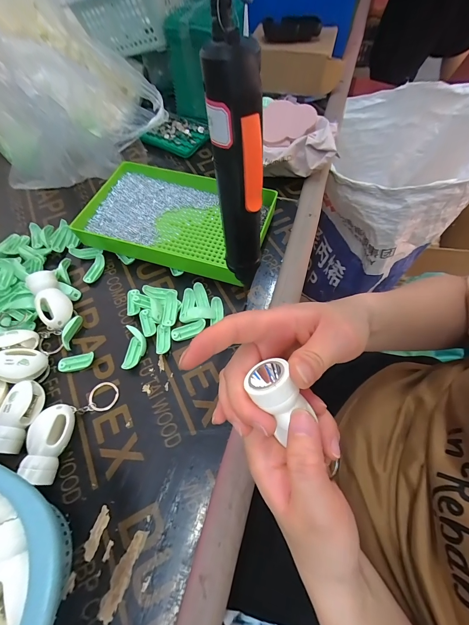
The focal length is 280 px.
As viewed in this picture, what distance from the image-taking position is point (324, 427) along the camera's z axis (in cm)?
18.6

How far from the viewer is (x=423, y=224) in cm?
49.0

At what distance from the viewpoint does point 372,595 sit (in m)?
0.17

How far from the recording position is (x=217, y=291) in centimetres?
35.7

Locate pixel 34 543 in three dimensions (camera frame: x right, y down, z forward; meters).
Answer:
(-0.116, 0.134, 0.161)

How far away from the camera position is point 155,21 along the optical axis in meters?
0.42

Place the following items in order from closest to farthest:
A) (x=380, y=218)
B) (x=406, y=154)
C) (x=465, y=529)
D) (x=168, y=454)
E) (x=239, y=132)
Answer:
(x=239, y=132) → (x=465, y=529) → (x=168, y=454) → (x=380, y=218) → (x=406, y=154)

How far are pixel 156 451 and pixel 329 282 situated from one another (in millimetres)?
590

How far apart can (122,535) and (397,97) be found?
81.7cm

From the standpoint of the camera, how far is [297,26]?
0.50m

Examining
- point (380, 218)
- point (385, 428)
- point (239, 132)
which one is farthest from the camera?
point (380, 218)

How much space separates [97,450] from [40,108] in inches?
13.99

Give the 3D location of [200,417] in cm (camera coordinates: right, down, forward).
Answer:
(-3.5, 10.7, 28.2)

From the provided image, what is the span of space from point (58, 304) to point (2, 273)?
105mm

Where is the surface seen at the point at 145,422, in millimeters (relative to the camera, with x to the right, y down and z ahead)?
(-90, 111, 281)

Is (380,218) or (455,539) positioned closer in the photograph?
(455,539)

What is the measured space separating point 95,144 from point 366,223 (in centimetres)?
45.4

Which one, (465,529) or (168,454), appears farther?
(168,454)

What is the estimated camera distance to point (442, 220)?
0.50m

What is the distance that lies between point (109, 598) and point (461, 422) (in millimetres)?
318

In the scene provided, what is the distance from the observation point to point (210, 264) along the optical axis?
12.76 inches

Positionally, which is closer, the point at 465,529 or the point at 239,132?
the point at 239,132

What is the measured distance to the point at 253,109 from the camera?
0.511 feet
